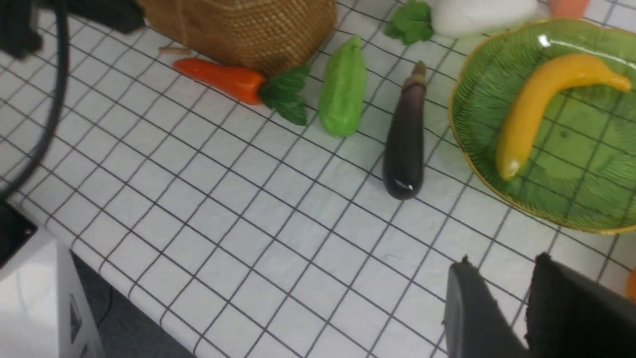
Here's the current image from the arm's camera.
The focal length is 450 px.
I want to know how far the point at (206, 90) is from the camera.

0.589 metres

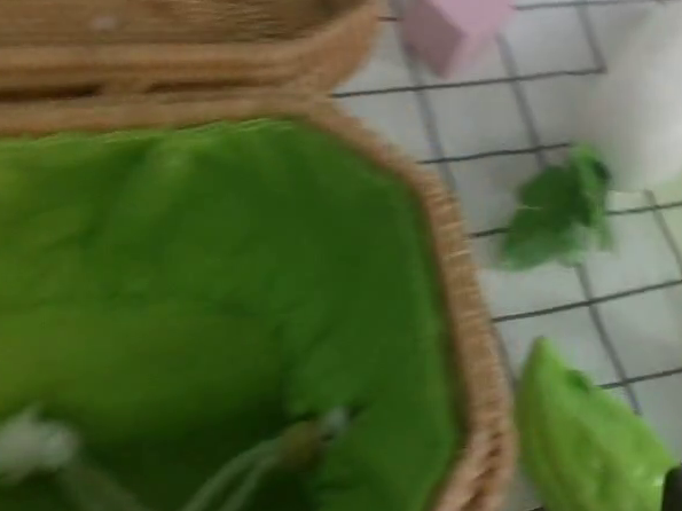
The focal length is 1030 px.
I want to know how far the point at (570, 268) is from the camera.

0.460 metres

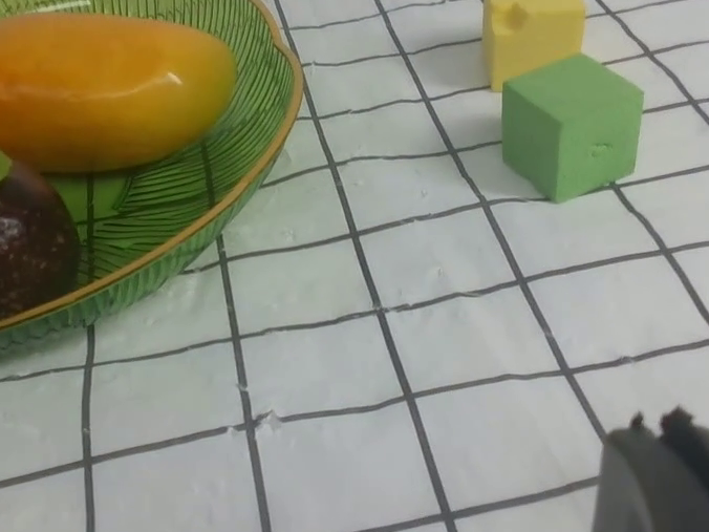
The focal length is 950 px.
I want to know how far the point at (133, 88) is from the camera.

0.341 metres

